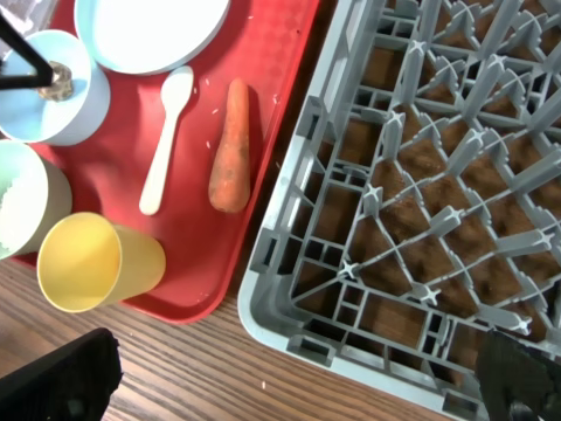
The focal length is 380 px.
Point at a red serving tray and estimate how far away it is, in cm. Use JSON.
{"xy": [251, 53], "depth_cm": 38.3}
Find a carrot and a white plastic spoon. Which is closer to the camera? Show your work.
Carrot: at (231, 171), depth ~ 33.2 cm
White plastic spoon: at (179, 81), depth ~ 38.6 cm
Comparison: 33.2 < 38.6
Answer: carrot
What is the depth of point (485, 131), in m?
0.301
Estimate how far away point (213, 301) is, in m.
0.336
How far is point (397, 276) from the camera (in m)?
0.317
